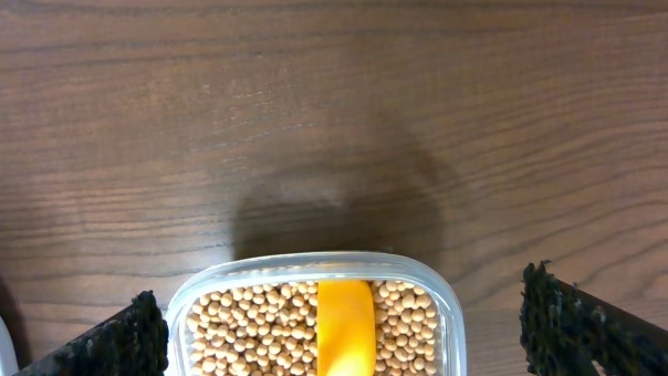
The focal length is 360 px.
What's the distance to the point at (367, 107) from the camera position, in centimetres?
24

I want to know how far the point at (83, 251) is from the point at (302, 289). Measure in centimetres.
18

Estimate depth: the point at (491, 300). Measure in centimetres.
26

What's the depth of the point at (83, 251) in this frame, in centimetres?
26

